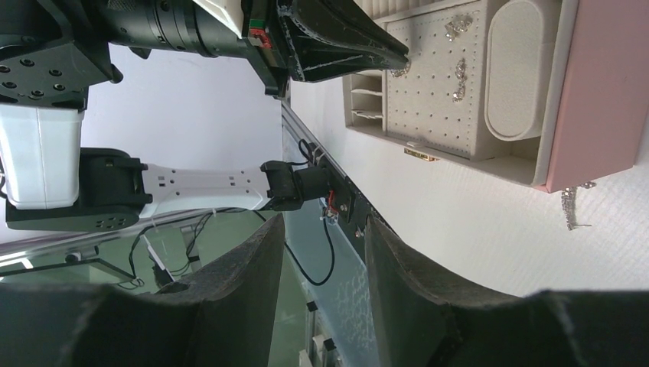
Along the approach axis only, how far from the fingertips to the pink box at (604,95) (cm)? 5.9 cm
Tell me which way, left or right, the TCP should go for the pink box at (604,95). Right
